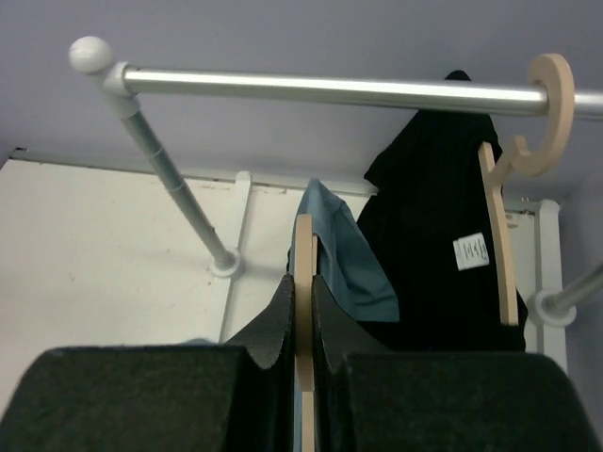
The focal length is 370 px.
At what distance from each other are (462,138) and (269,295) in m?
0.384

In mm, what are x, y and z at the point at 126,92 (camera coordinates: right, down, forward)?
(-144, -110, 290)

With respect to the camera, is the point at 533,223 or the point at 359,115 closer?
the point at 359,115

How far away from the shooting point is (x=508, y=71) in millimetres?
460

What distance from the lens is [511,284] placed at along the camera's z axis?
11.27 inches

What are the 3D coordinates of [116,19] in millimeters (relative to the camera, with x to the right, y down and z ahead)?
(-267, -294, 506)

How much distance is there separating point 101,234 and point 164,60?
35.9 centimetres

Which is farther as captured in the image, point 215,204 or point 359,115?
point 215,204

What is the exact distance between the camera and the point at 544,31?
0.411 meters

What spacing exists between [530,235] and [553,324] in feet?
0.522

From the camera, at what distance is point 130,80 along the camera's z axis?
0.282m

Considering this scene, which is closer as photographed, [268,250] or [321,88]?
[321,88]

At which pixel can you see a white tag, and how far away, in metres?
(470, 252), 0.360 metres

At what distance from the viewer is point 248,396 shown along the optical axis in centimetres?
3.9

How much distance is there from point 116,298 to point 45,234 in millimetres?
230

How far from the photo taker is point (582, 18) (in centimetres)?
39.2

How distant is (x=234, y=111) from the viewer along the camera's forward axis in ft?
2.034

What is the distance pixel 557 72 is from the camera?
219mm

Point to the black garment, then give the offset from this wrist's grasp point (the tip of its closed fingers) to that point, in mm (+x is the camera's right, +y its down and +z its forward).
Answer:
[424,207], offset (162, -51, 365)
